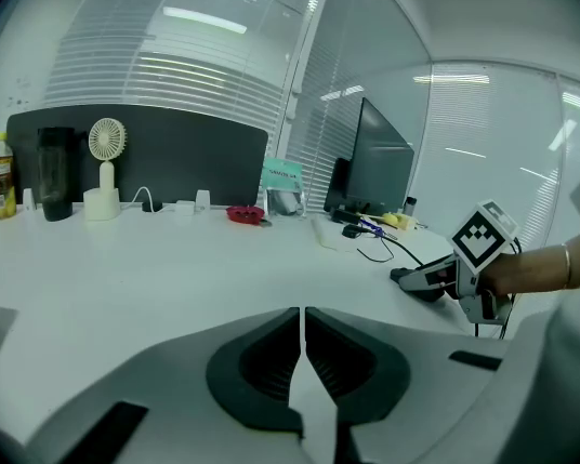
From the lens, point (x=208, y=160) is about 38.5 centimeters away.
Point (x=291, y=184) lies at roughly 53.8 centimeters from the camera.
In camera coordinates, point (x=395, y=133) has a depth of 58.1 centimeters.
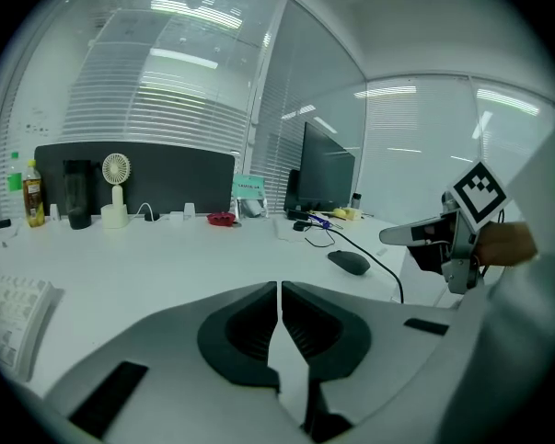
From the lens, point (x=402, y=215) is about 105.6 centimeters away.
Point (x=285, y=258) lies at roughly 32.1 centimeters from the camera.
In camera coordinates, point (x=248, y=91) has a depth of 48.1 centimeters.
